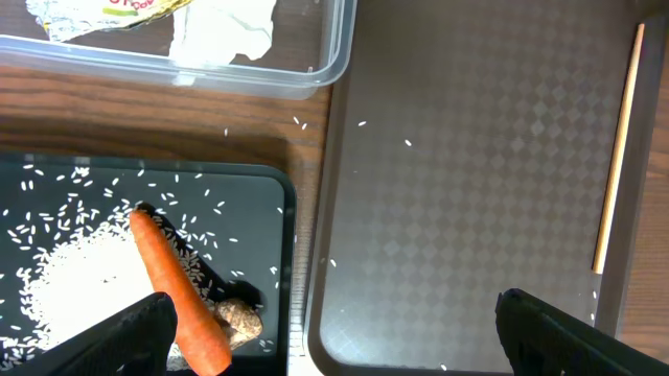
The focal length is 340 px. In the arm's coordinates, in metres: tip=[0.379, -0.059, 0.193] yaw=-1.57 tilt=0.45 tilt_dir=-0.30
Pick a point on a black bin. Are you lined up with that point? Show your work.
Black bin: at (266, 226)
Where the gripper would land: (302, 220)
Error right in the image ≈ -0.030 m
Error up in the image ≈ -0.005 m
Image right, in the arm's axes = (cos(yaw), sin(yaw)) = (cos(-1.57), sin(-1.57)) = (0.001, -1.000)
Image up, in the arm's axes = (-sin(yaw), cos(yaw)) = (1.000, 0.001)
Move = error right * image right + error up * image up = -0.030 * (0.001, -1.000) + (-0.005) * (1.000, 0.001) = (-0.005, 0.030) m
Goal = tip + move = (0.379, -0.059) + (-0.005, 0.030) = (0.374, -0.029) m
Length of the move = sqrt((-0.005)^2 + 0.030^2) = 0.030 m
Lined up (within 0.02 m)? 0.030 >= 0.02, so no
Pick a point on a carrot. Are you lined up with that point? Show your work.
Carrot: at (171, 282)
Where the gripper would land: (302, 220)
Error right in the image ≈ -0.097 m
Error up in the image ≈ -0.043 m
Image right, in the arm's axes = (cos(yaw), sin(yaw)) = (cos(-1.57), sin(-1.57)) = (0.001, -1.000)
Image up, in the arm's axes = (-sin(yaw), cos(yaw)) = (1.000, 0.001)
Move = error right * image right + error up * image up = -0.097 * (0.001, -1.000) + (-0.043) * (1.000, 0.001) = (-0.043, 0.097) m
Goal = tip + move = (0.379, -0.059) + (-0.043, 0.097) = (0.336, 0.038) m
Length of the move = sqrt((-0.043)^2 + 0.097^2) = 0.106 m
Lined up (within 0.02 m)? 0.106 >= 0.02, so no
